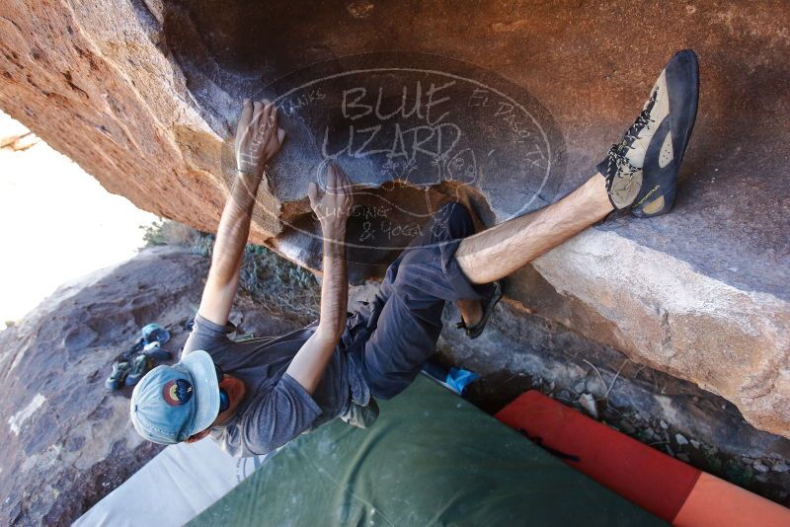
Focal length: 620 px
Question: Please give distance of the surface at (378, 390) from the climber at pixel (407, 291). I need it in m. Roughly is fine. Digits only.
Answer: 0.25

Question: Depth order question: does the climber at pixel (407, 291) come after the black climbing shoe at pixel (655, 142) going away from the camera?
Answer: yes

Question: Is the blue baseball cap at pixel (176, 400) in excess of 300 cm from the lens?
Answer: no

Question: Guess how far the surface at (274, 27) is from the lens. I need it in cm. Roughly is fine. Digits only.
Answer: 124

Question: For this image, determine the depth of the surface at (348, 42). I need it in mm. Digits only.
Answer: 1256

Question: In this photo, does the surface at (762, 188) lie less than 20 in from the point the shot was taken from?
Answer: no

